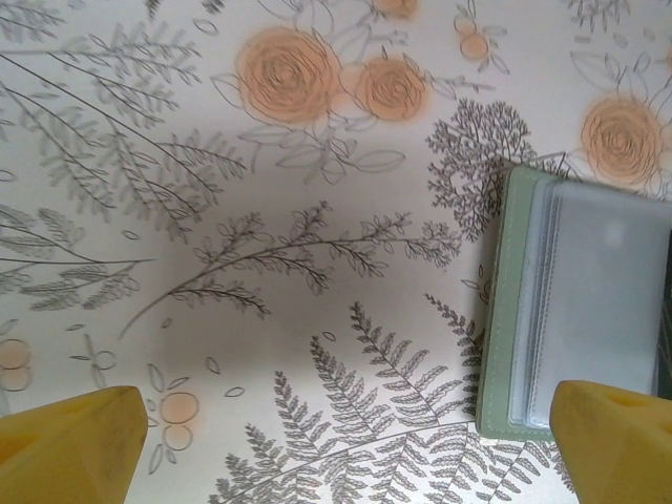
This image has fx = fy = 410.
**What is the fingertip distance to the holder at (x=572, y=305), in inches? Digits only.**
4.4

